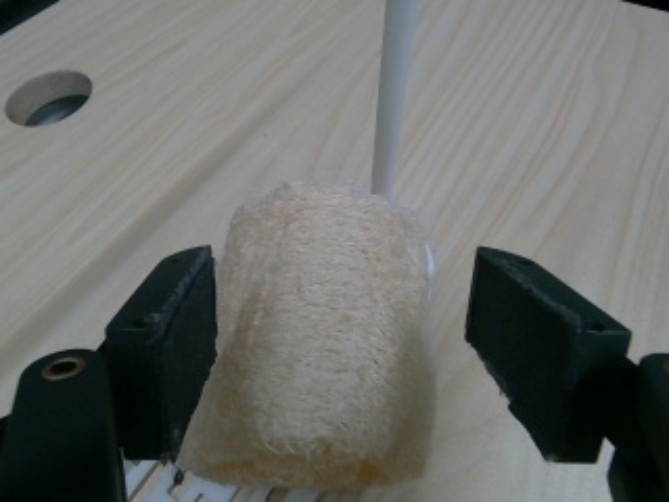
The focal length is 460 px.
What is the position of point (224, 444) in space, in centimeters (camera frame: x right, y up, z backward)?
(-2.3, -4.1, -9.4)

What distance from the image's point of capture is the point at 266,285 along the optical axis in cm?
11.2

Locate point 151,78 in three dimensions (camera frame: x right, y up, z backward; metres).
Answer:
(-0.106, 0.100, -0.255)

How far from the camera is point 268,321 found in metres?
0.103

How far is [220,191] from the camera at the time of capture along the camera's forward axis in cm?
20.8

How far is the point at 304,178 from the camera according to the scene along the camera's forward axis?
0.694 feet

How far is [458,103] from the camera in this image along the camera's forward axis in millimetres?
242

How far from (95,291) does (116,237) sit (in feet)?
0.089

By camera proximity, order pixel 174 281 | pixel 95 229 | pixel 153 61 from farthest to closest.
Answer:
pixel 153 61
pixel 95 229
pixel 174 281

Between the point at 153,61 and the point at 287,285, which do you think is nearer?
the point at 287,285

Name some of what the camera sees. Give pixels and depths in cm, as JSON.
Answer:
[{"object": "loofah roll", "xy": [320, 337], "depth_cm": 11.6}]

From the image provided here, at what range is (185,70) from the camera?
258mm

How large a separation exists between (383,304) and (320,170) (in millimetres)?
114

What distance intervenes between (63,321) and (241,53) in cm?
17.9

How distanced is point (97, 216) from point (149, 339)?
0.162 m

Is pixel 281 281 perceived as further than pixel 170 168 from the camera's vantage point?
No

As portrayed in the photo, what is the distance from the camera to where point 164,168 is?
217 millimetres

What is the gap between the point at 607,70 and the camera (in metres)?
0.255
